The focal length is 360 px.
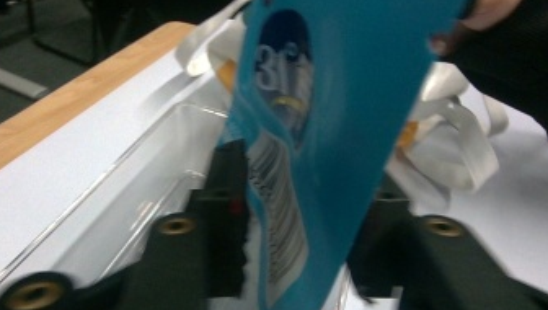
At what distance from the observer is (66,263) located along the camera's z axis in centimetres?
24.8

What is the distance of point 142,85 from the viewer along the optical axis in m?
0.431

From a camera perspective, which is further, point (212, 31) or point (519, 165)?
point (519, 165)

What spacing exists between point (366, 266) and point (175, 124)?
234 mm

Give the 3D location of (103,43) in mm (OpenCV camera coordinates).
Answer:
(-712, -466, 1443)

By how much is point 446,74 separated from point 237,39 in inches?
9.14

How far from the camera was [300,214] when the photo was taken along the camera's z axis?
85 millimetres

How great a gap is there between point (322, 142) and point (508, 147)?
445 mm

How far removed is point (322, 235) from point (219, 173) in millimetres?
32

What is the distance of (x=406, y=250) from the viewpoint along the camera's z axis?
74 millimetres

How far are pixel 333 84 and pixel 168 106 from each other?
365mm

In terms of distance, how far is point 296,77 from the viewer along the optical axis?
0.092 m

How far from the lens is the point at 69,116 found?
1.308 feet

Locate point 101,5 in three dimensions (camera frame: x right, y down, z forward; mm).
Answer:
(-674, -584, 1353)

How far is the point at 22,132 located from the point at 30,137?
0.014 m

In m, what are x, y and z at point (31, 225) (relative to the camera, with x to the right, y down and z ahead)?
(-0.191, 0.056, 0.266)

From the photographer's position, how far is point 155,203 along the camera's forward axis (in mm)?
299

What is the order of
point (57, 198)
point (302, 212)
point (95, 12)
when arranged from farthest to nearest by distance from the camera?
point (95, 12) > point (57, 198) > point (302, 212)

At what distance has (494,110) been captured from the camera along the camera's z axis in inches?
15.82

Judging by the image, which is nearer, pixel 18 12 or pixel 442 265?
pixel 442 265

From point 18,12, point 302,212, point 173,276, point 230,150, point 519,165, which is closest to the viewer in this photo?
point 173,276

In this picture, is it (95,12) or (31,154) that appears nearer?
(31,154)

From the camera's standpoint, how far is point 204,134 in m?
0.300
